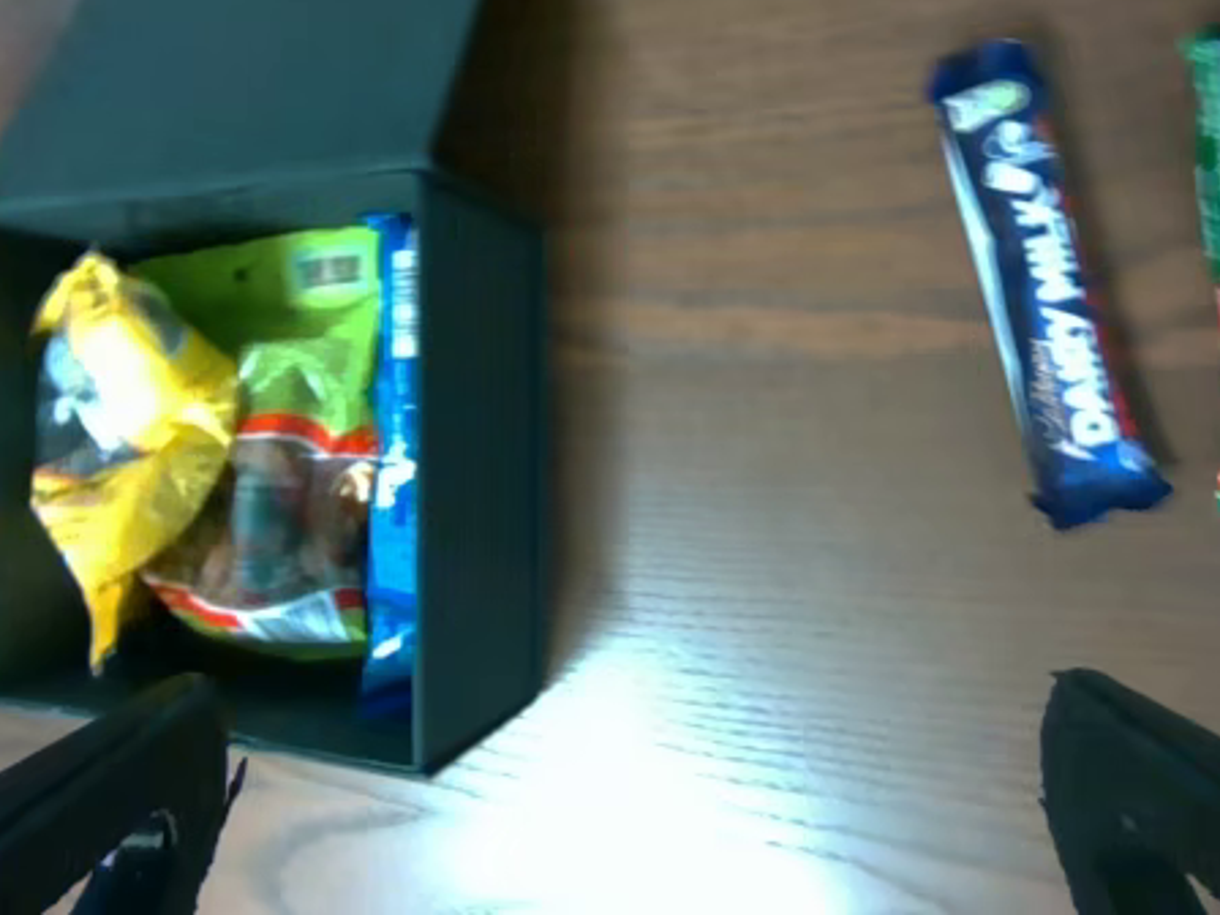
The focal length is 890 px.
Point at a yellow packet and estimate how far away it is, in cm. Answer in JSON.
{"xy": [134, 396], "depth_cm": 30.2}
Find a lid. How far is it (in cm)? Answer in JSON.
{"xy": [262, 47], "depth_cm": 30.2}
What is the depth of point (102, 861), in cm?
8.3
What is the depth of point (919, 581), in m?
0.29
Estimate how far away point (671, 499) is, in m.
0.32
